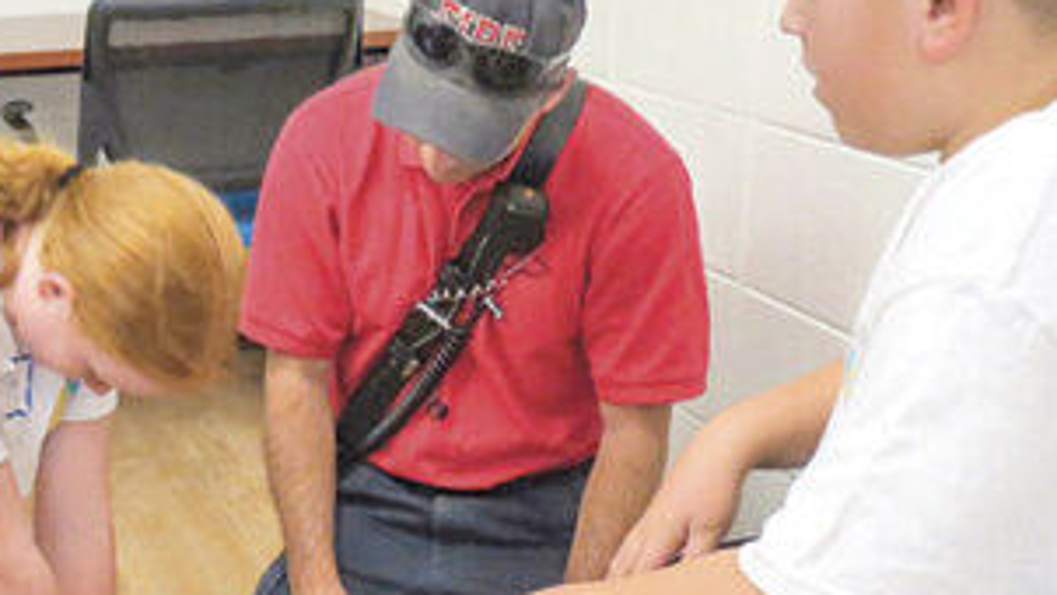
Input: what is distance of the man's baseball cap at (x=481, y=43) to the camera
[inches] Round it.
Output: ~93 in
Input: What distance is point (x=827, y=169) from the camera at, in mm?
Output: ~2665 mm
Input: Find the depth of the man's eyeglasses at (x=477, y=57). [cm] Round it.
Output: ~238 cm
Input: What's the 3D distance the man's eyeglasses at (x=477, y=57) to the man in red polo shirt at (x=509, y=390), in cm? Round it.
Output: ~41 cm
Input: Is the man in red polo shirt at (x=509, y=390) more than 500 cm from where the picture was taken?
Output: no
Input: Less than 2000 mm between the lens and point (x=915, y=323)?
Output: yes
